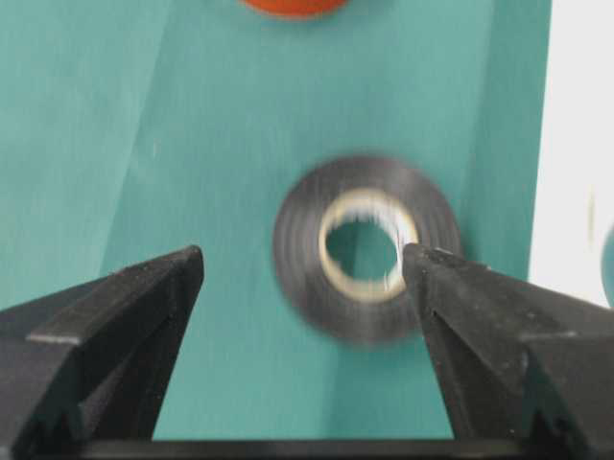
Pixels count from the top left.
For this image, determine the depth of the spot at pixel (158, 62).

roughly 25.7 cm

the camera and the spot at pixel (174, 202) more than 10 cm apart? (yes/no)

yes

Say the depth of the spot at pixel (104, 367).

roughly 9.7 cm

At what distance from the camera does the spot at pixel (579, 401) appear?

roughly 7.8 cm

